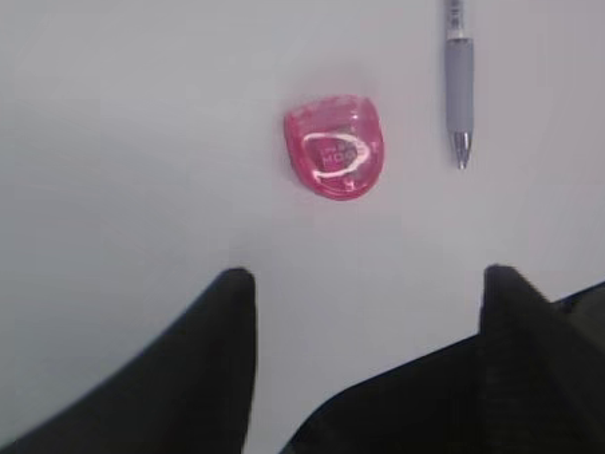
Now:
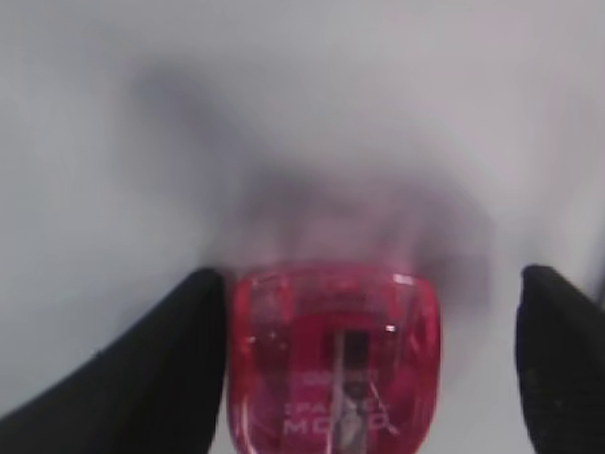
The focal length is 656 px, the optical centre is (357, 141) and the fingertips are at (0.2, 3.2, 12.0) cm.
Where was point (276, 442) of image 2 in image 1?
[321, 168]
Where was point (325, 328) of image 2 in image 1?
[328, 118]
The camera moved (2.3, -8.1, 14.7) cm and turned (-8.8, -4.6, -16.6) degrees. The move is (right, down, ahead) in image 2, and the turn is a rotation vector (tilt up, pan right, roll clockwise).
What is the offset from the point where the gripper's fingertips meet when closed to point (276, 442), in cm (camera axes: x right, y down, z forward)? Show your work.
Same point in image 1: (321, 168)
Lens distortion: small
With the camera's turn undone = (321, 168) rotated by (8.8, 4.6, 16.6) degrees = (381, 64)
Parallax in y = 64 - 442 = -378 px
Pixels from centre = 64 - 141 = -77 px
Depth = (focal length * move down - pixels from centre * move ahead) / parallax = (656 * (-8.1) - (-77) * 14.7) / (-378) = (-5313.6 - (-1131.9)) / (-378) = -4181.7 / (-378) = 11.1 cm
Right of the camera = (x - centre x) * depth / focal length = (276 - 357) * 11.1 / 656 = -1.4 cm
Down from the camera = (y - centre y) * depth / focal length = (442 - 141) * 11.1 / 656 = 5.1 cm
Offset = (right, down, depth) - fingertips = (-1.4, 5.1, 11.1) - (0.2, 3.2, 12.0) = (-1.6, 1.9, -0.9) cm
Between the fingers? maybe
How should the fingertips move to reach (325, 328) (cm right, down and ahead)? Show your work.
Same point in image 1: (328, 118)
Lens distortion: small
With the camera's turn undone = (328, 118) rotated by (8.8, 4.6, 16.6) degrees = (403, 17)
Parallax in y = 17 - 328 = -311 px
Pixels from centre = 17 - 141 = -124 px
Depth = (focal length * move down - pixels from centre * move ahead) / parallax = (656 * (-8.1) - (-124) * 14.7) / (-311) = (-5313.6 - (-1822.8)) / (-311) = -3490.8 / (-311) = 11.2 cm
Right of the camera = (x - centre x) * depth / focal length = (325 - 357) * 11.2 / 656 = -0.5 cm
Down from the camera = (y - centre y) * depth / focal length = (328 - 141) * 11.2 / 656 = 3.2 cm
Offset = (right, down, depth) - fingertips = (-0.5, 3.2, 11.2) - (0.2, 3.2, 12.0) = (-0.7, 0.0, -0.8) cm
Between the fingers? yes
